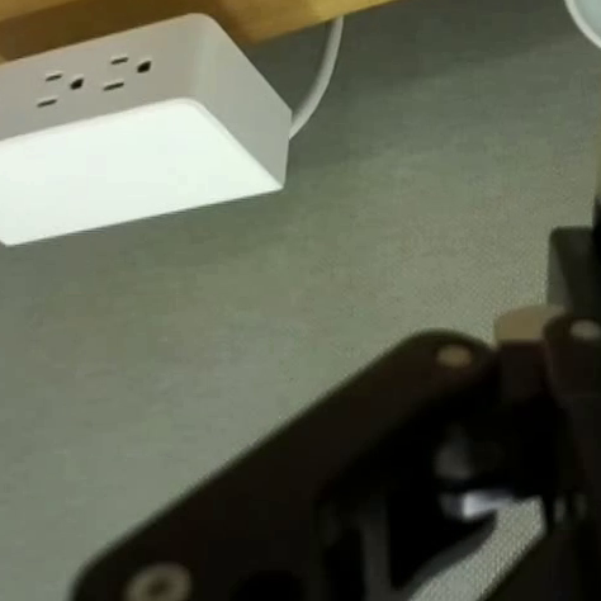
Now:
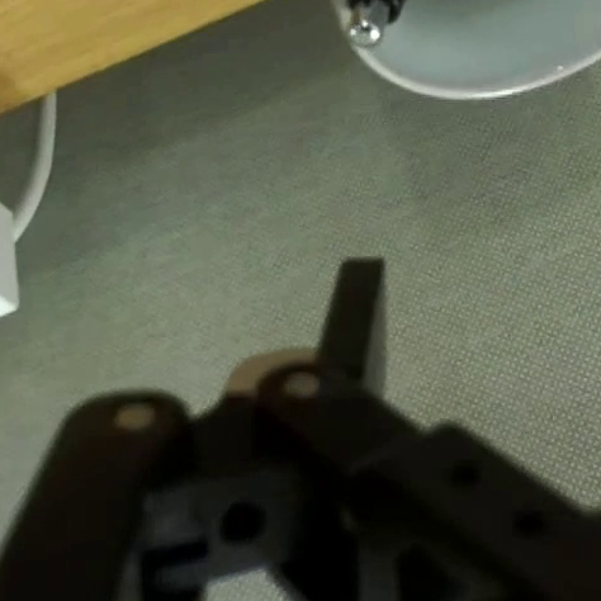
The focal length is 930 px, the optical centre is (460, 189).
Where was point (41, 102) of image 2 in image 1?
[330, 24]
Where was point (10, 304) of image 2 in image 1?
[278, 185]
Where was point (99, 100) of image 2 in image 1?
[378, 31]
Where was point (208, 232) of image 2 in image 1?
[446, 158]
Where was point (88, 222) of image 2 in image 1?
[350, 132]
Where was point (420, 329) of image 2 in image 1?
out of view
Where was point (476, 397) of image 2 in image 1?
out of view
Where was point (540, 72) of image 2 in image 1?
out of view
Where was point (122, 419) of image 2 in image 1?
on the gripper
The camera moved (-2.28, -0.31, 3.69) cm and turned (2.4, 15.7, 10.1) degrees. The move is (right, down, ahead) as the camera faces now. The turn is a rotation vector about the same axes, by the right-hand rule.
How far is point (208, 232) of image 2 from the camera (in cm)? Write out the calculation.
Same point in image 1: (446, 158)
Lens distortion: small
With the camera's turn undone = (446, 158) rotated by (-2.4, -15.7, -10.1) degrees = (183, 223)
Parallax in x = 183 − 208 = -25 px
Pixels from centre = 183 − 460 = -277 px
Depth = (focal length × move right − pixels from centre × move ahead) ÷ parallax = (930 × (-2.28) − (-277) × 3.69) ÷ (-25) = (-2120.4 − (-1022.13)) ÷ (-25) = -1098.27 ÷ (-25) = 43.9 cm
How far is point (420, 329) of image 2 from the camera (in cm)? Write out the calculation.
Same point in image 1: out of view, so can't triangulate
Depth by eye ≈ 39.6 cm
